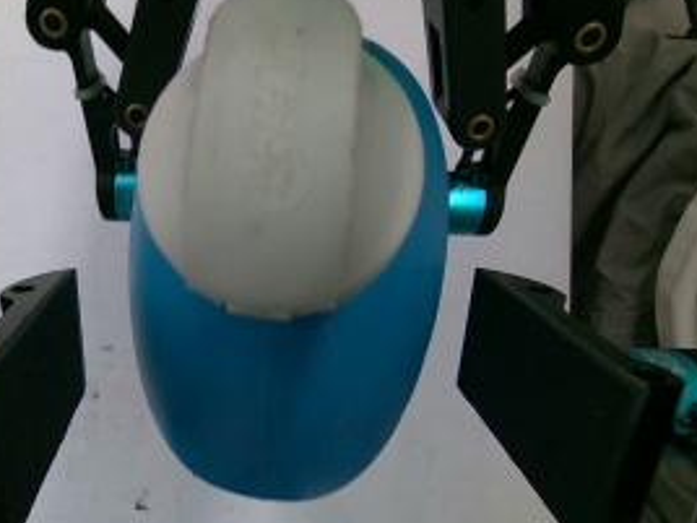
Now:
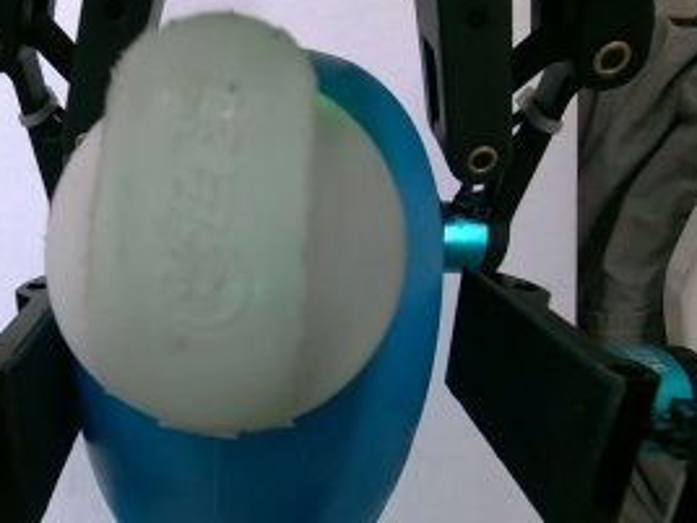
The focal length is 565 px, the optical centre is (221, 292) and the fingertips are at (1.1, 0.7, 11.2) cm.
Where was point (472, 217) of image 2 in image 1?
[471, 183]
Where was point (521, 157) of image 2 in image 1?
[514, 128]
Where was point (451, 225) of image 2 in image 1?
[453, 190]
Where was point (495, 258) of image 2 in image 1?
[491, 221]
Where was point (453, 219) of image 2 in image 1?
[455, 185]
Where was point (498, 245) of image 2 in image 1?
[494, 209]
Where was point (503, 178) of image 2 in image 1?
[498, 146]
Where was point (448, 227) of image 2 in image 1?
[451, 192]
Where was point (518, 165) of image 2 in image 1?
[512, 134]
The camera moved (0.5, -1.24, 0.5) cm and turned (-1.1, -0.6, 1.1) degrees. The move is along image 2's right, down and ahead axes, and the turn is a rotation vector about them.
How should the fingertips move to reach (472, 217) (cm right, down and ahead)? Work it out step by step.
Match in image 1: (471, 183)
Lens distortion: small
Without the rotation = (471, 183) rotated by (1.1, 0.6, -1.1) degrees = (477, 166)
Shift in y = 166 − 217 = -51 px
Pixels from centre = 166 − 292 = -126 px
Depth = (focal length × move down − pixels from centre × move ahead) / shift = (565 × (-1.24) − (-126) × 0.5) / (-51) = (-700.6 − (-63)) / (-51) = -637.6 / (-51) = 12.5 cm
Right of the camera = (x − centre x) × depth / focal length = (472 − 221) × 12.5 / 565 = 5.6 cm
Down from the camera = (y − centre y) × depth / focal length = (217 − 292) × 12.5 / 565 = -1.7 cm
From the fingertips = (right, down, depth) − fingertips = (5.6, -1.7, 12.5) − (1.1, 0.7, 11.2) = (4.5, -2.4, 1.3) cm
Would closing now pinch that exact spot? no
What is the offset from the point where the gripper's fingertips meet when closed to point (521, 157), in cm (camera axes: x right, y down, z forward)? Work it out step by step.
Match in image 1: (514, 128)
Lens distortion: small
Without the rotation = (514, 128) rotated by (1.1, 0.6, -1.1) degrees = (520, 109)
Shift in y = 109 − 157 = -48 px
Pixels from centre = 109 − 292 = -183 px
Depth = (focal length × move down − pixels from centre × move ahead) / shift = (565 × (-1.24) − (-183) × 0.5) / (-48) = (-700.6 − (-91.5)) / (-48) = -609.1 / (-48) = 12.7 cm
Right of the camera = (x − centre x) × depth / focal length = (521 − 221) × 12.7 / 565 = 6.7 cm
Down from the camera = (y − centre y) × depth / focal length = (157 − 292) × 12.7 / 565 = -3.0 cm
From the fingertips = (right, down, depth) − fingertips = (6.7, -3.0, 12.7) − (1.1, 0.7, 11.2) = (5.6, -3.7, 1.5) cm
Would closing now pinch that exact spot? no
